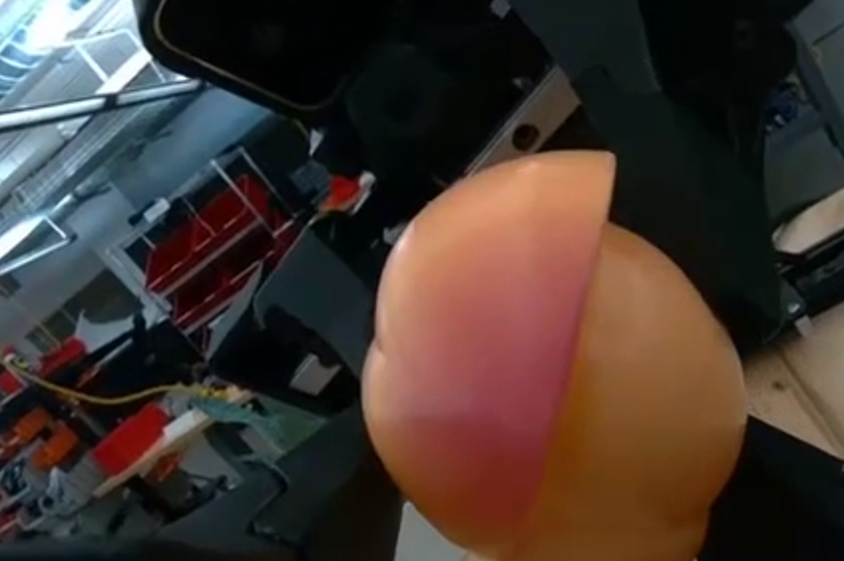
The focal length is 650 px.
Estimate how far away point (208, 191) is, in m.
4.698
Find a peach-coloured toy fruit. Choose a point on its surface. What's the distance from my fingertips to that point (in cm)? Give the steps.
Where the fingertips would meet: pixel (541, 423), depth ≈ 11.0 cm
Peach-coloured toy fruit: pixel (554, 376), depth ≈ 7.2 cm
Ahead = object depth - fingertip depth = 7.2 - 11.0 = -3.8 cm
Right of the fingertips ≈ -0.2 cm
Down from the fingertips ≈ -1.2 cm
Straight-line distance = √(ahead² + right² + down²) = √((-3.8)² + (-0.2)² + (-1.2)²) = 4.0 cm
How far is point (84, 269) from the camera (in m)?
4.653
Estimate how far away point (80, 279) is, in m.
4.646
